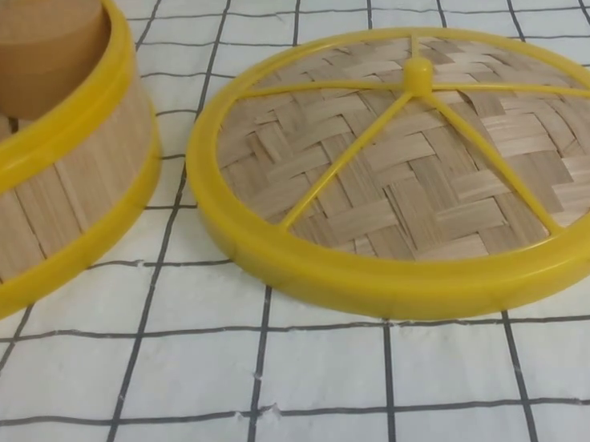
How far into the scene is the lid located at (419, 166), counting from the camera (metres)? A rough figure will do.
0.31 m
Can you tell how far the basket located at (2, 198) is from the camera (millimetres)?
285 mm
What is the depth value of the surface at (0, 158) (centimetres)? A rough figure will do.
28 cm
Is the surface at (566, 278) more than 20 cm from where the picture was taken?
yep
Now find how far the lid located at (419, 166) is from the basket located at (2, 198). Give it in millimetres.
161 mm
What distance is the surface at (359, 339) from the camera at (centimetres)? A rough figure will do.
28 cm
